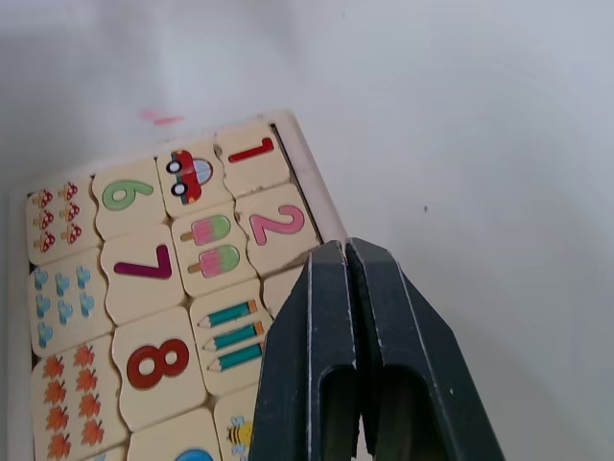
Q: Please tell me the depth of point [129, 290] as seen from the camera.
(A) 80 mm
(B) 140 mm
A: (B) 140 mm
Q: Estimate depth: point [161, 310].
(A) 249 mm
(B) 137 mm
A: (B) 137 mm
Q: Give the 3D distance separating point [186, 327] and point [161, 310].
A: 12 mm.
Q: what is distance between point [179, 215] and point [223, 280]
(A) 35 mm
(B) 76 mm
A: (A) 35 mm
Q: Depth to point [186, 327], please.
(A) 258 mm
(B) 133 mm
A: (B) 133 mm
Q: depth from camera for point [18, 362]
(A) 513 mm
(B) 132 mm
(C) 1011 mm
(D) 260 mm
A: (B) 132 mm
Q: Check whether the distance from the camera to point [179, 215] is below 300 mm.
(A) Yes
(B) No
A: (A) Yes
